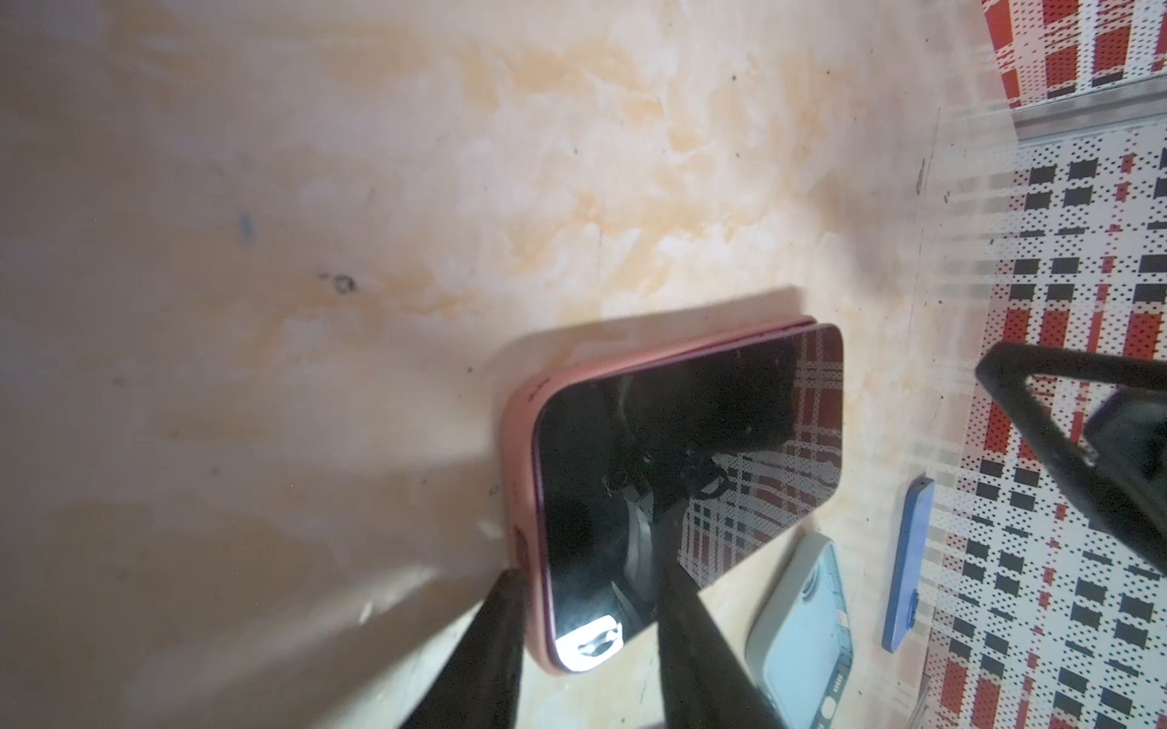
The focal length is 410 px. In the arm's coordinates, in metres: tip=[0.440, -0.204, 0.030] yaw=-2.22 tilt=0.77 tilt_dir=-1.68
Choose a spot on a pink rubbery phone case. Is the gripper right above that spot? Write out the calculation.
Pink rubbery phone case: at (524, 441)
Going straight down, the gripper lands at: (573, 587)
Gap right in the image ≈ -0.012 m
Gap up in the image ≈ 0.035 m
Image right, in the arm's axes = (cos(yaw), sin(yaw)) = (cos(-2.22), sin(-2.22)) = (-0.605, -0.797)
Image up, in the arm's axes = (-sin(yaw), cos(yaw)) = (0.797, -0.605)
Move = gap right · image right + gap up · image up = -0.012 · (-0.605, -0.797) + 0.035 · (0.797, -0.605) = (0.035, -0.012) m
New position = tip + move = (0.440, -0.204) + (0.035, -0.012) = (0.475, -0.216) m
Length of the move = √(0.035² + (-0.012)²) = 0.037 m
Lined up (within 0.02 m)? 0.037 ≥ 0.02, so no
